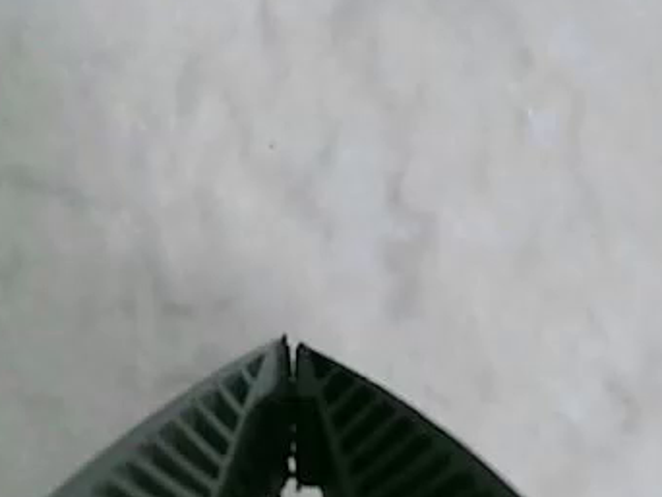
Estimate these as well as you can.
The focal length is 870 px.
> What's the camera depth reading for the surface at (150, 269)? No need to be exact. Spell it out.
seventeen centimetres
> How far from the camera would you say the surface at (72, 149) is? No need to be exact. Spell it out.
eighteen centimetres
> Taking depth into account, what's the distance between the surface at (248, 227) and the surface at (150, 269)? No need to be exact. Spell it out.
two centimetres
